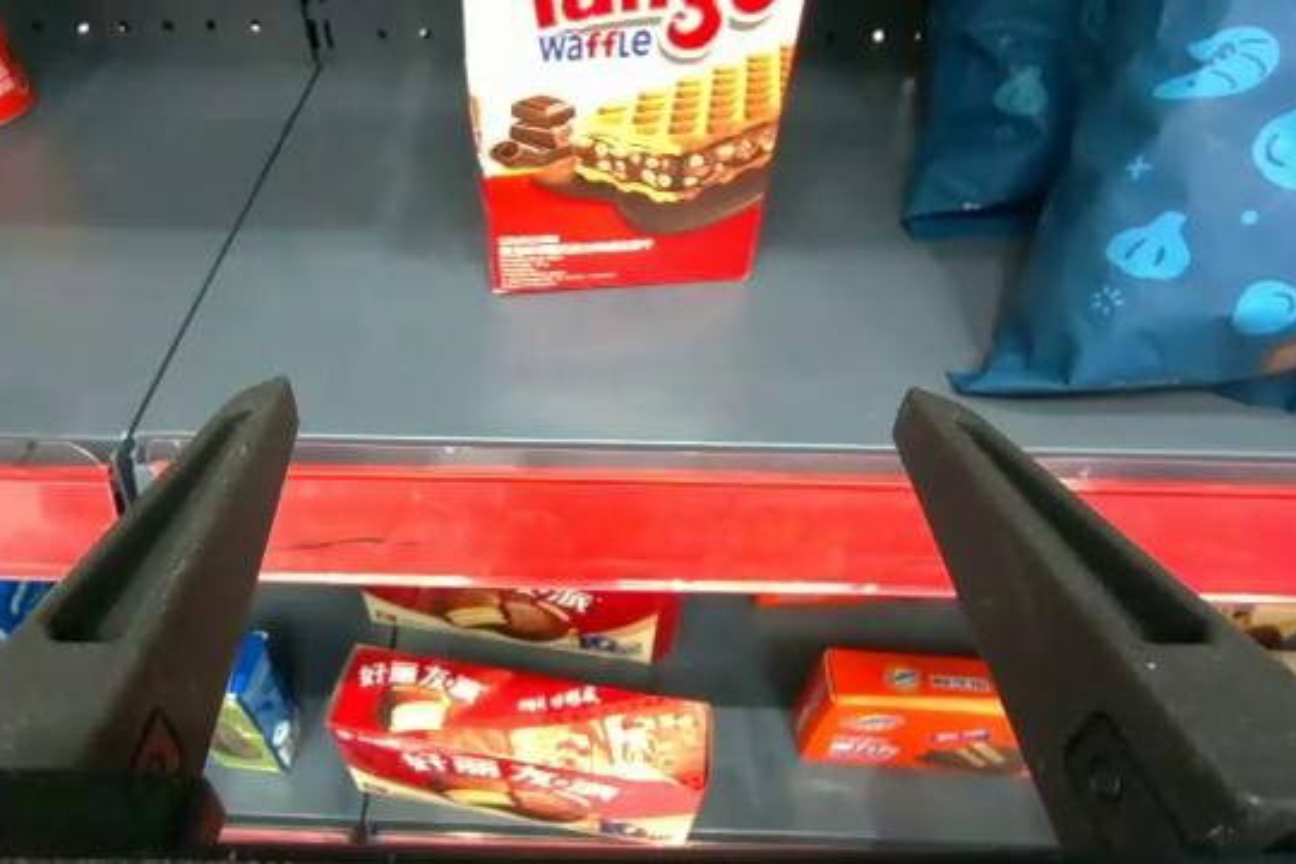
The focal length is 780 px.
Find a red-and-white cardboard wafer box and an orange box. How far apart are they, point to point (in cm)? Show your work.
Red-and-white cardboard wafer box: pixel (579, 757), depth: about 49.0 cm
Orange box: pixel (898, 709), depth: about 52.4 cm
Difference across the image: about 21.7 cm
Depth difference = 52.4 - 49.0 = 3.4 cm
Straight-line distance = sqrt(difference across the image^2 + depth difference^2) = sqrt(21.7^2 + 3.4^2) = 22.0 cm
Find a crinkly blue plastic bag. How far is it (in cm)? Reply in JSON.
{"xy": [1165, 301], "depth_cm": 21.6}
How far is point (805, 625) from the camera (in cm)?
65.1
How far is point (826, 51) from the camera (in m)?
0.435
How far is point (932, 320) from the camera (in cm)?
28.5
